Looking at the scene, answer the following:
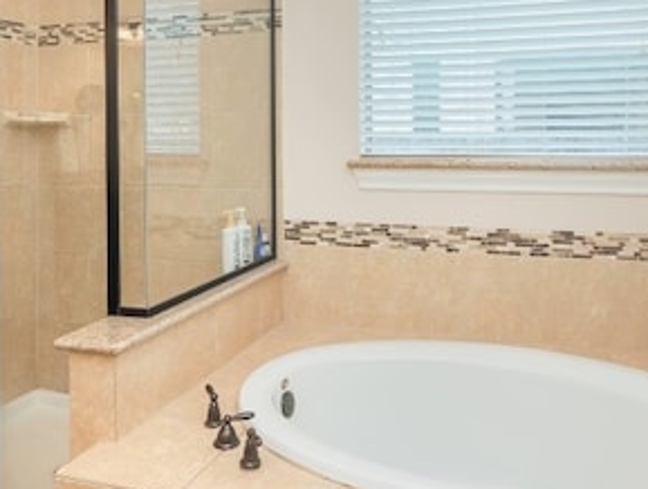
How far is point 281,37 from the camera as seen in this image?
230 centimetres

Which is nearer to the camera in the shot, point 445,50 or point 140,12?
point 140,12

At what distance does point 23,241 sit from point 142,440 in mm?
1126

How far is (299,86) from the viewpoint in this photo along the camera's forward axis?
2314 millimetres

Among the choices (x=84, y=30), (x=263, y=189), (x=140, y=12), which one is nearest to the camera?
(x=140, y=12)

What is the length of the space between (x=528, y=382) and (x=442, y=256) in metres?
0.52

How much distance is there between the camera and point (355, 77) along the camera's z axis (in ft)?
7.28

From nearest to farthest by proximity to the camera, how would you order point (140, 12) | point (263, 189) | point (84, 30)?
point (140, 12)
point (84, 30)
point (263, 189)

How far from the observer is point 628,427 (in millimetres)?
1763

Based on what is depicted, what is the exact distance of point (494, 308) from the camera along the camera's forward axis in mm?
2181

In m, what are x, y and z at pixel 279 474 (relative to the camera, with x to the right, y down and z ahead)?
(-0.09, 0.48, 1.43)

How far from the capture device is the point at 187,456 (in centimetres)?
153

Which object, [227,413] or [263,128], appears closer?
[227,413]

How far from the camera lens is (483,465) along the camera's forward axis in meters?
1.97

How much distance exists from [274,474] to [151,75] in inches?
44.7

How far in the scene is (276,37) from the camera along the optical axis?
231cm

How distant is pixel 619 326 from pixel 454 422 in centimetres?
65

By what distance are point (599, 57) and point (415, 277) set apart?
103 cm

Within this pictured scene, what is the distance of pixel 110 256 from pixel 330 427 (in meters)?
0.85

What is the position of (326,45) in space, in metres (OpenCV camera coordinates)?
(0.01, -0.78, 2.24)

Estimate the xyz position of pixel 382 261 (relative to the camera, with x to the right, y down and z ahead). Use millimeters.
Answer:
(232, 44, 2309)

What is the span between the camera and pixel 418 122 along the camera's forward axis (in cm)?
218

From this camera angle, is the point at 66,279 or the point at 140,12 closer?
the point at 140,12
